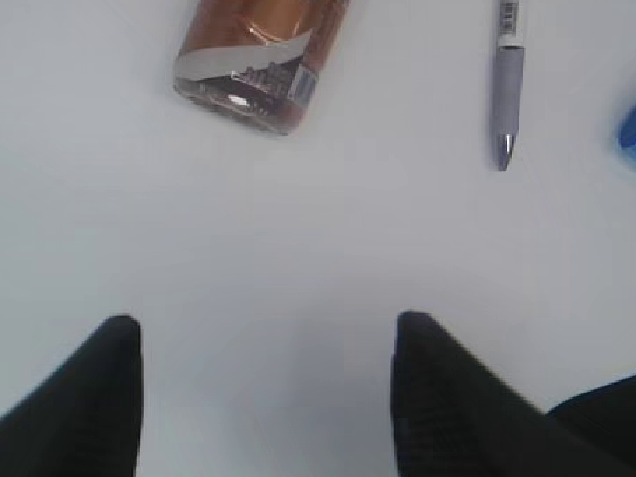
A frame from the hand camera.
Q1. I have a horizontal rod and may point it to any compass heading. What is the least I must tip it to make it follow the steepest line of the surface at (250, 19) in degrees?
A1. 11

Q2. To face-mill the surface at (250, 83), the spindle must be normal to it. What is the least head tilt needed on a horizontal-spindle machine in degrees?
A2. 76

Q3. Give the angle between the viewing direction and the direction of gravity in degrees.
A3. 9

